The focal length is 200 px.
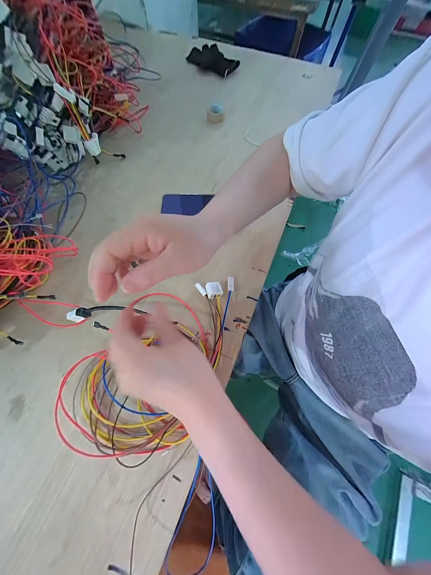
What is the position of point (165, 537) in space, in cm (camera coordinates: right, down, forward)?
(-5.8, 29.4, 23.2)

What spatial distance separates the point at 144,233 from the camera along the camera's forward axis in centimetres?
16.3

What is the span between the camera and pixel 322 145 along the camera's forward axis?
0.732 ft

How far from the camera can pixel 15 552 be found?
0.228 meters

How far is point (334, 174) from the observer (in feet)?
0.740

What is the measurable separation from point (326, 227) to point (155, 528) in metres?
1.376

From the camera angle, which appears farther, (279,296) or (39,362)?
(279,296)

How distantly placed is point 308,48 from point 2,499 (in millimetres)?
2328

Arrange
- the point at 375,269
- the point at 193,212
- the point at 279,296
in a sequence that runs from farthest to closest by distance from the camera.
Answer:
1. the point at 279,296
2. the point at 193,212
3. the point at 375,269

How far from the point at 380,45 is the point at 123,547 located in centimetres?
154.8

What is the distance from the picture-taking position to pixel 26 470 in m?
0.254

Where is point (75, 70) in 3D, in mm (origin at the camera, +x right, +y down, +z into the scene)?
(-274, -424, 385)

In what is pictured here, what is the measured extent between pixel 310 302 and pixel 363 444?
29.7 centimetres

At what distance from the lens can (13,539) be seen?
23.2 centimetres

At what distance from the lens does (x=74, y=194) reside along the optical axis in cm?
41.3

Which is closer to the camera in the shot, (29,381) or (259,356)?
(29,381)

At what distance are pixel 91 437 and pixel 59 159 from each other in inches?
20.57

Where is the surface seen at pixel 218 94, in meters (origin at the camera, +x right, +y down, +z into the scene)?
(0.009, -0.588, 0.600)

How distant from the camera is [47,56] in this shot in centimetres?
31.9

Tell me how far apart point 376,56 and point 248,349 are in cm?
123.9

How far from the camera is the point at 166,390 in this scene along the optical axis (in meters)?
0.167

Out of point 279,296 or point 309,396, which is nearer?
point 309,396

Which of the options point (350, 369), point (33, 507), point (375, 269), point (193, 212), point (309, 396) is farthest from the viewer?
point (193, 212)
